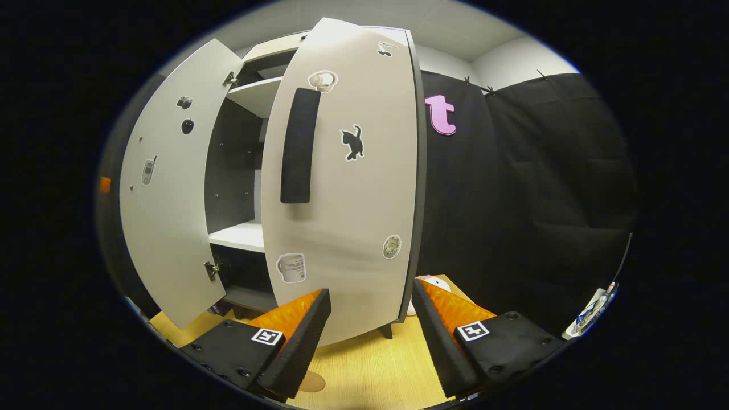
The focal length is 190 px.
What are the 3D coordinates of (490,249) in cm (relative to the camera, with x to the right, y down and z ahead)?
(70.3, 25.1, 81.6)

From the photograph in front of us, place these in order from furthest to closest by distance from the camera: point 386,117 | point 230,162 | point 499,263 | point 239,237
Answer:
point 499,263
point 230,162
point 239,237
point 386,117

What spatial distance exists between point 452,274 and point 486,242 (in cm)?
27.0

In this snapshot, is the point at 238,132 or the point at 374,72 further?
the point at 238,132

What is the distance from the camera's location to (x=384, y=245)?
0.299 metres

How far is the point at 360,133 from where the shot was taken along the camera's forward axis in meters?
0.243

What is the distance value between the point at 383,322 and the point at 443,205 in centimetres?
64.2

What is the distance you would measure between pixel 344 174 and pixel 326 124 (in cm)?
8.3

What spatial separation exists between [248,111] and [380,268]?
0.684 m

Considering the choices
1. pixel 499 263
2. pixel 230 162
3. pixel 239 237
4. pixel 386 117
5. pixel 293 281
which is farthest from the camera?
pixel 499 263

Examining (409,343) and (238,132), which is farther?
(238,132)

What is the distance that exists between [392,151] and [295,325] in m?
0.285

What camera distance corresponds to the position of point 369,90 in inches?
9.29

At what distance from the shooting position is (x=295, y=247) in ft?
0.698

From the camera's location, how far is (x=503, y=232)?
0.759m

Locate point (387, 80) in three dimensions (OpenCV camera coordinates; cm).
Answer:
(4.1, -27.1, 25.1)

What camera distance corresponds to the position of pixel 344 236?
254 mm

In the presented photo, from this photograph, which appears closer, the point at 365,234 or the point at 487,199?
the point at 365,234

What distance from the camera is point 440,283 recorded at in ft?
1.769

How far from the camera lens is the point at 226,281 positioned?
374mm

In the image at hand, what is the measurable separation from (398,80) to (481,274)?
1.089 metres

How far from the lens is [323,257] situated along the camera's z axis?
23.9cm

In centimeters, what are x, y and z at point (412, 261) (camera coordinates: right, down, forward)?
(9.4, 11.6, 33.7)
